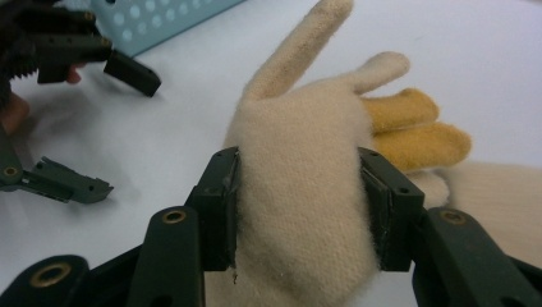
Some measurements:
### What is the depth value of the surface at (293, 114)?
97 mm

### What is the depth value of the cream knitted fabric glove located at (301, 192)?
82 mm

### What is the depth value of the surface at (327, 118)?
97 mm

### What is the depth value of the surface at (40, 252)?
162 mm

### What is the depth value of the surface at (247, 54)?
256 mm

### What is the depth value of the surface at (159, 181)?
185 mm

